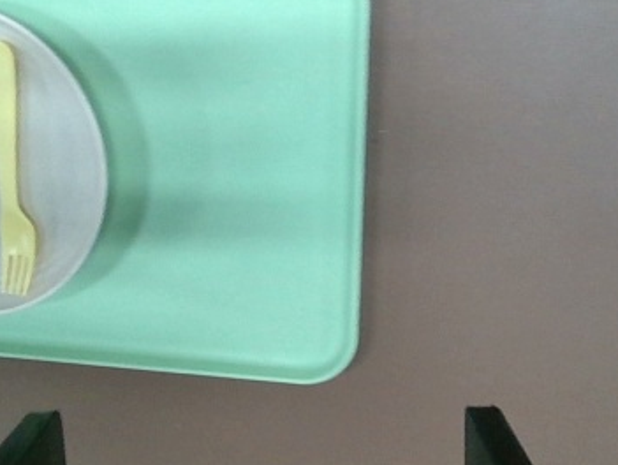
camera-to-spot at pixel (432, 326) distance: 16.9 inches
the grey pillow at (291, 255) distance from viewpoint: No grey pillow in this image
can see the tray: Y
camera-to-spot at pixel (470, 268) distance: 16.3 inches
